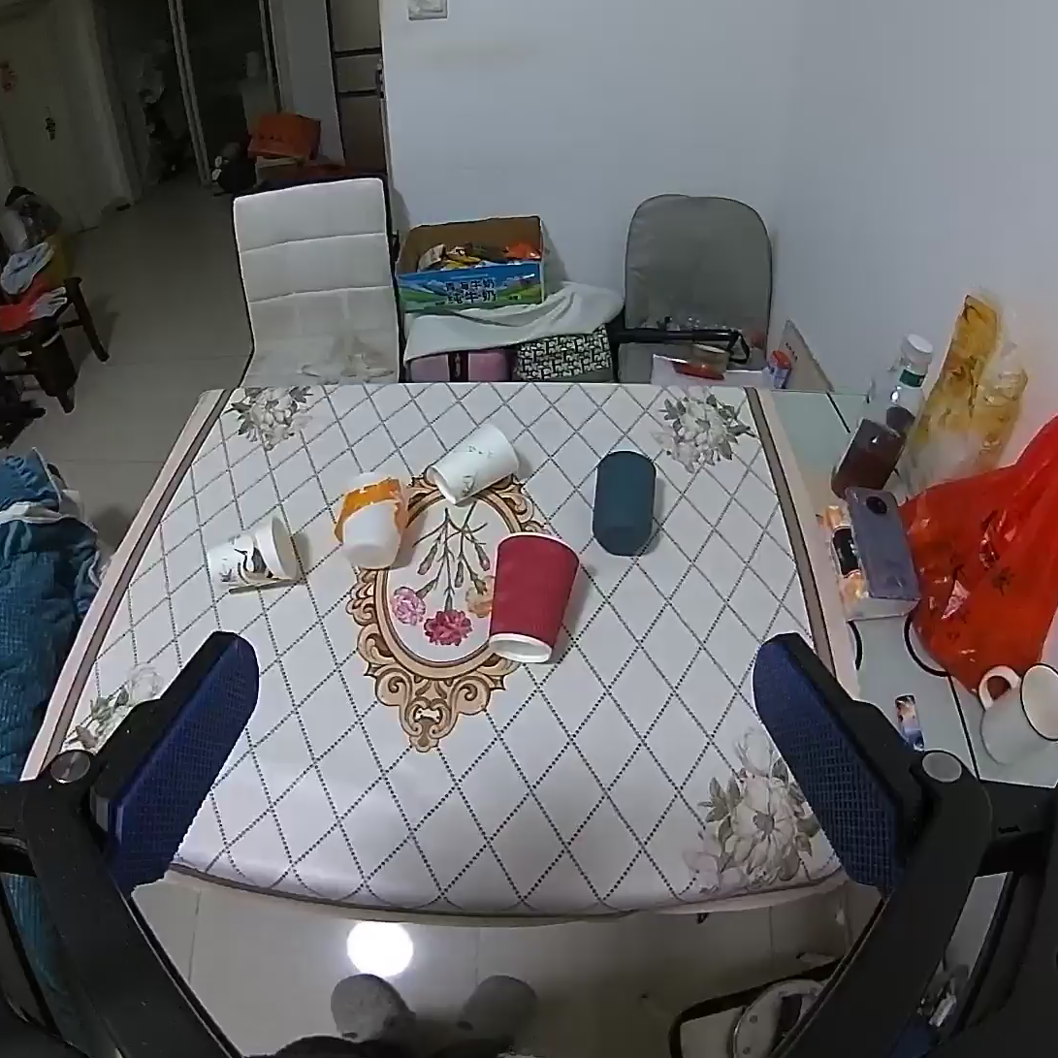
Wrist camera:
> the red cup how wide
77mm.
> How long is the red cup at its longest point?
130mm.
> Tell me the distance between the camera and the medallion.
626mm.
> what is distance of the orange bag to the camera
458mm.
